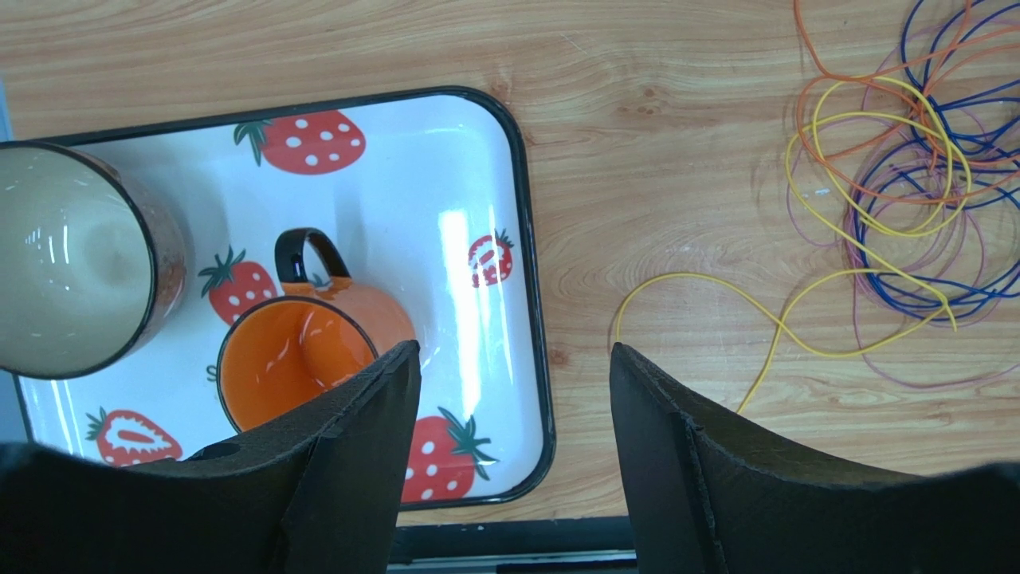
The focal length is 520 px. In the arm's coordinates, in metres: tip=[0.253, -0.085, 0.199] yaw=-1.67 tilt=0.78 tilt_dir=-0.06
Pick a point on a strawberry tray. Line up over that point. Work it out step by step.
Strawberry tray: pixel (530, 299)
Going straight down, the gripper lands at: (528, 295)
Offset right in the picture ~ 0.001 m
Offset up in the picture ~ -0.003 m
Picture right, in the arm's axes = (cos(yaw), sin(yaw)) = (cos(-1.67), sin(-1.67)) = (-0.099, -0.995)
Picture up, in the arm's axes = (-sin(yaw), cos(yaw)) = (0.995, -0.099)
Move = offset right * picture right + offset up * picture up = 0.001 * (-0.099, -0.995) + (-0.003) * (0.995, -0.099) = (-0.003, -0.001) m
New position = tip + move = (0.253, -0.085) + (-0.003, -0.001) = (0.250, -0.086) m
Distance to move = sqrt((-0.003)**2 + (-0.001)**2) = 0.003 m
Lined up before the move (within 0.02 m)? 0.003 < 0.02, so yes
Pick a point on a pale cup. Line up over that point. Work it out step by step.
Pale cup: pixel (72, 264)
Going straight down, the gripper lands at: (528, 295)
Offset right in the picture ~ -0.291 m
Offset up in the picture ~ 0.015 m
Picture right, in the arm's axes = (cos(yaw), sin(yaw)) = (cos(-1.67), sin(-1.67)) = (-0.099, -0.995)
Picture up, in the arm's axes = (-sin(yaw), cos(yaw)) = (0.995, -0.099)
Move = offset right * picture right + offset up * picture up = -0.291 * (-0.099, -0.995) + 0.015 * (0.995, -0.099) = (0.044, 0.288) m
New position = tip + move = (0.253, -0.085) + (0.044, 0.288) = (0.297, 0.203) m
Distance to move = sqrt(0.044**2 + 0.288**2) = 0.291 m
Lined up before the move (within 0.02 m)? 0.291 >= 0.02, so no
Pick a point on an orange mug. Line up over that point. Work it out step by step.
Orange mug: pixel (294, 371)
Going straight down, the gripper lands at: (528, 295)
Offset right in the picture ~ -0.146 m
Offset up in the picture ~ -0.050 m
Picture right, in the arm's axes = (cos(yaw), sin(yaw)) = (cos(-1.67), sin(-1.67)) = (-0.099, -0.995)
Picture up, in the arm's axes = (-sin(yaw), cos(yaw)) = (0.995, -0.099)
Move = offset right * picture right + offset up * picture up = -0.146 * (-0.099, -0.995) + (-0.050) * (0.995, -0.099) = (-0.035, 0.150) m
New position = tip + move = (0.253, -0.085) + (-0.035, 0.150) = (0.218, 0.065) m
Distance to move = sqrt((-0.035)**2 + 0.150**2) = 0.154 m
Lined up before the move (within 0.02 m)? 0.154 >= 0.02, so no
